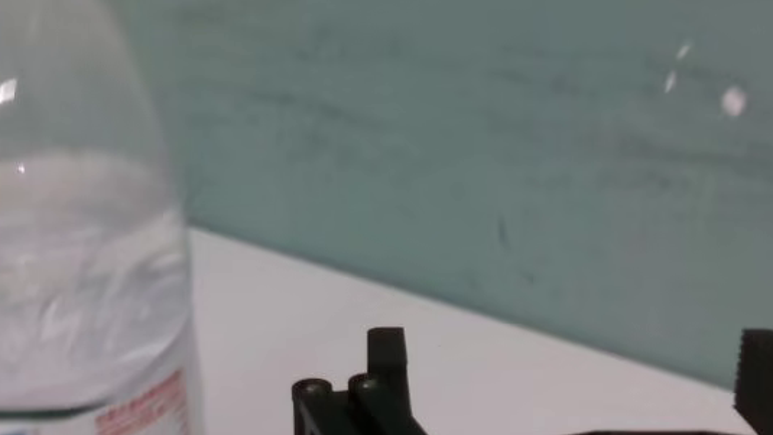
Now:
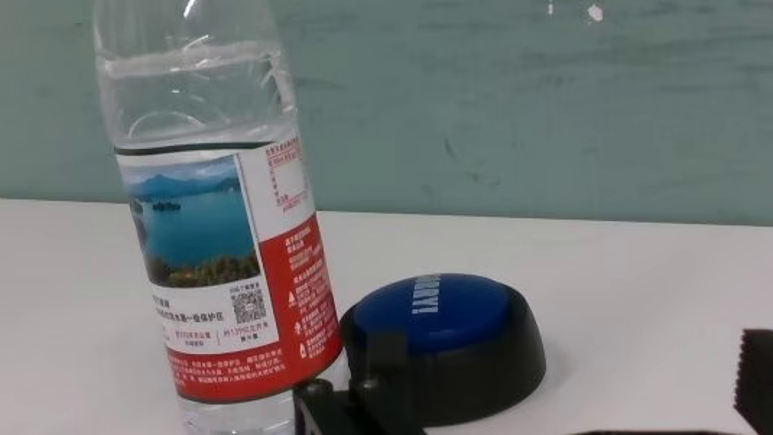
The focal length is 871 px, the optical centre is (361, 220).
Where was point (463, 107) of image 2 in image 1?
[527, 187]
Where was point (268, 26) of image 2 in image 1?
[150, 161]
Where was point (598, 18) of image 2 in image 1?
[736, 108]
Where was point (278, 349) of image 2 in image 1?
out of view
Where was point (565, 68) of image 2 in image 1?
[676, 168]
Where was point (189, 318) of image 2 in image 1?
out of view
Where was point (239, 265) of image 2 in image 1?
out of view
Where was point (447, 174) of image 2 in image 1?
[495, 265]
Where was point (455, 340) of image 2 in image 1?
out of view
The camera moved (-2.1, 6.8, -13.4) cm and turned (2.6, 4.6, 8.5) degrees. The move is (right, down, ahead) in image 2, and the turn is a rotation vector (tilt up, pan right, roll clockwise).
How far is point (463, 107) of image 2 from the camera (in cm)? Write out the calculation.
In image 1: (527, 187)
Lens distortion: small
Without the rotation = (527, 187) rotated by (-2.6, -4.6, -8.5) degrees = (452, 208)
Parallax in y = 208 - 107 = 101 px
Pixels from centre = 208 - 220 = -12 px
Depth = (focal length * move down - pixels from centre * move ahead) / parallax = (871 * 6.8 - (-12) * (-13.4)) / 101 = (5922.8 - 160.8) / 101 = 5762 / 101 = 57.0 cm
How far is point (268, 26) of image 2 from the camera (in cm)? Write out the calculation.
In image 1: (150, 161)
Lens distortion: small
Without the rotation = (150, 161) rotated by (-2.6, -4.6, -8.5) degrees = (71, 237)
Parallax in y = 237 - 26 = 211 px
Pixels from centre = 237 - 220 = 17 px
Depth = (focal length * move down - pixels from centre * move ahead) / parallax = (871 * 6.8 - 17 * (-13.4)) / 211 = (5922.8 - (-227.8)) / 211 = 6150.6 / 211 = 29.1 cm
